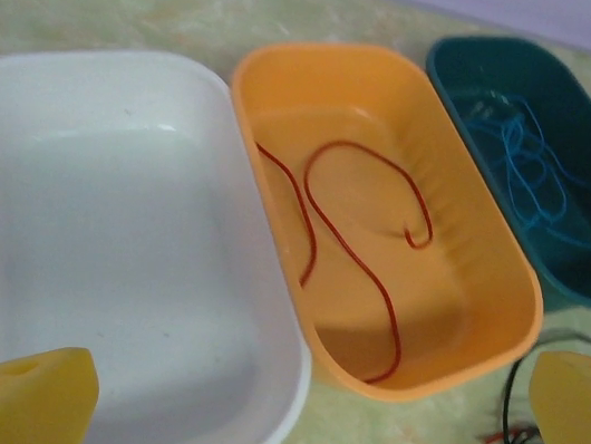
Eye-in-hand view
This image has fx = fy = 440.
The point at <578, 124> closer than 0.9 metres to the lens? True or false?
true
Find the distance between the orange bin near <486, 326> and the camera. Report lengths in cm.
around 30.0 centimetres
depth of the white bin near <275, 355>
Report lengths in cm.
around 25.0 centimetres
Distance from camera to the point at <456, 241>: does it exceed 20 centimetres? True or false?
true
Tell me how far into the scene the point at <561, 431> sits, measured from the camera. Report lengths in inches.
around 3.2 inches
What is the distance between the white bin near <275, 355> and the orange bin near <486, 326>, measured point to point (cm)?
around 15.1 centimetres
